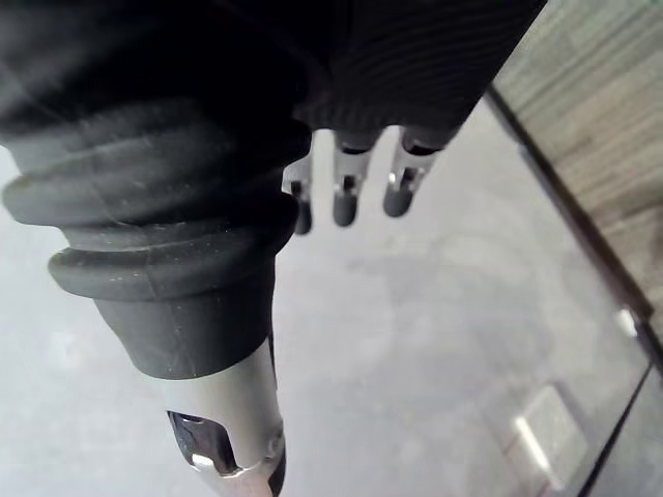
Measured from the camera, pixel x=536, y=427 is 411 millimetres away.
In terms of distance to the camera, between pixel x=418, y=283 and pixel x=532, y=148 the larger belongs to pixel x=532, y=148.
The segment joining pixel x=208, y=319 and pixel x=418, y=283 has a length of 387 millimetres.
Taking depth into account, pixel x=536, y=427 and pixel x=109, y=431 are 483 millimetres apart.
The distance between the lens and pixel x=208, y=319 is 65 millimetres.
